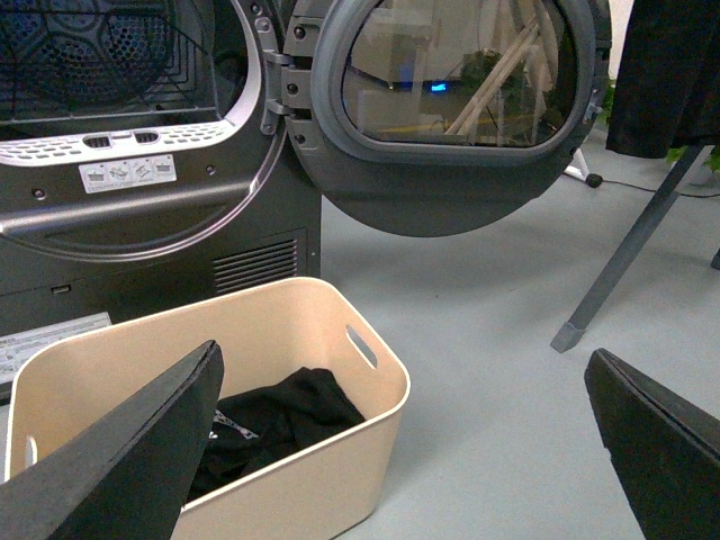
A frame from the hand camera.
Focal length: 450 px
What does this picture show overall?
A robot gripper's view of a front-loading machine with its round door open, next to a beige basket with dark cloth inside, on a grey floor.

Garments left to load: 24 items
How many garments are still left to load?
24 items

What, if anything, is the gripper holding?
The gripper is not holding anything.

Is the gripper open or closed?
Wide open

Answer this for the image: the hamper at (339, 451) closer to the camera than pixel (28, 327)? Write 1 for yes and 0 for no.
1

